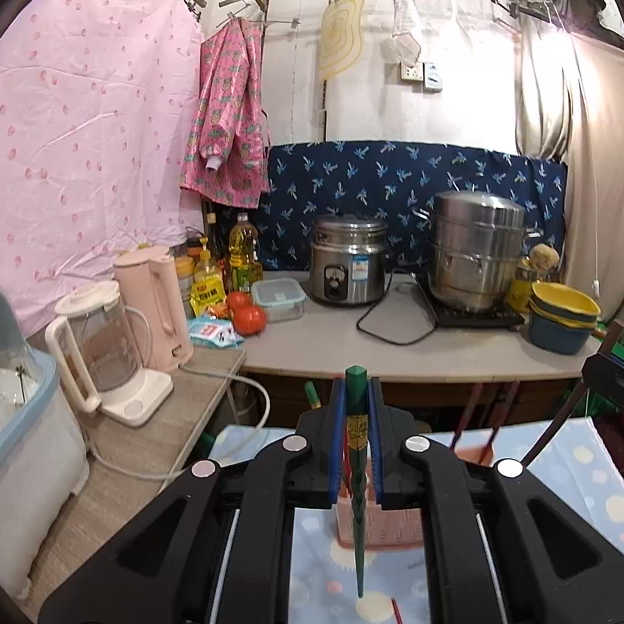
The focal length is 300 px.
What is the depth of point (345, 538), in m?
0.29
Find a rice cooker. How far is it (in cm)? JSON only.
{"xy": [349, 264], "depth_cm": 84.7}
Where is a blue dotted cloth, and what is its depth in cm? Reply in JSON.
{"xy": [574, 478], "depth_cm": 35.9}
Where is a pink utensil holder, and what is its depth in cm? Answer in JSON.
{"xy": [380, 527], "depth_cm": 27.2}
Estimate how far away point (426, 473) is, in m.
0.07
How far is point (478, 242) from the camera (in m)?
0.72
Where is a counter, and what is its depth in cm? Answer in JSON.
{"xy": [453, 352], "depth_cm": 71.3}
